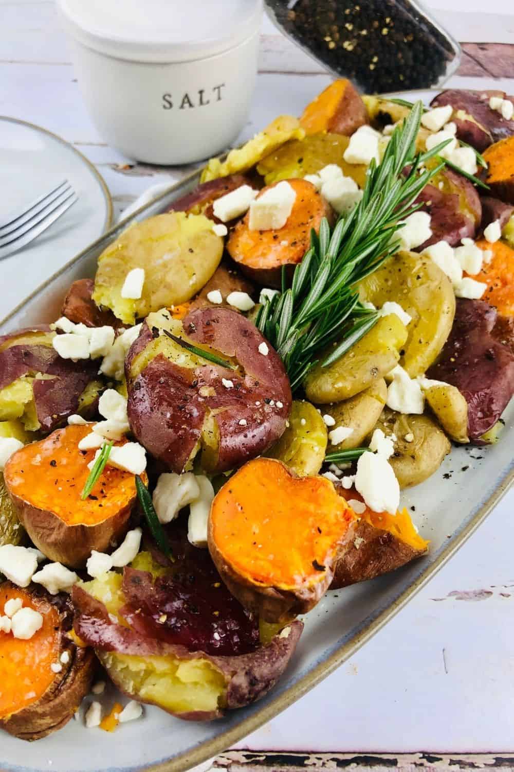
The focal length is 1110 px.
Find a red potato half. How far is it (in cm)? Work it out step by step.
Position in the image: (181, 637)
Endpoints: (73, 593), (278, 676)
Apparent size = sqrt((278 - 73)^2 + (676 - 593)^2) = 221 px
Physical size: about 6.1 cm
Distance = focal length * physical size / apparent size = 1110 * 6.1 / 221 = 30.6 cm
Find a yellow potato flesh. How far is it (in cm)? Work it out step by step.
Position in the image: (160, 261)
Endpoints: (94, 299), (213, 231)
Apparent size = sqrt((213 - 94)^2 + (299 - 231)^2) = 137 px
Physical size: about 4.7 cm
Distance = focal length * physical size / apparent size = 1110 * 4.7 / 137 = 38.1 cm
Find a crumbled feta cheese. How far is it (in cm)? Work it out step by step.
Position in the image: (200, 512)
Endpoints: (196, 546), (205, 476)
Apparent size = sqrt((205 - 196)^2 + (546 - 476)^2) = 71 px
Physical size: about 2.1 cm
Distance = focal length * physical size / apparent size = 1110 * 2.1 / 71 = 32.8 cm
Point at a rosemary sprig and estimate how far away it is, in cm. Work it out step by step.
Position in the image: (348, 259)
Endpoints: (286, 368), (422, 106)
Apparent size = sqrt((422 - 286)^2 + (368 - 106)^2) = 295 px
Physical size: about 9.9 cm
Distance = focal length * physical size / apparent size = 1110 * 9.9 / 295 = 37.3 cm
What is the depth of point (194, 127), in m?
0.52
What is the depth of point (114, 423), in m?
0.34
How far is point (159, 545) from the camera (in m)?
0.33
